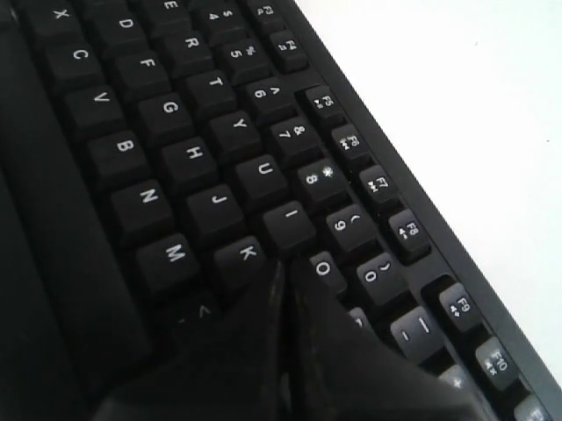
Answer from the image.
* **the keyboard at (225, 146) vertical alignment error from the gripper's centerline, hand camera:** up 38mm
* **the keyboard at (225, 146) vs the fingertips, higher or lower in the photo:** higher
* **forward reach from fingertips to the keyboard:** 40mm
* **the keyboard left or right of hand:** left
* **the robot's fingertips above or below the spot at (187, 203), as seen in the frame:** below
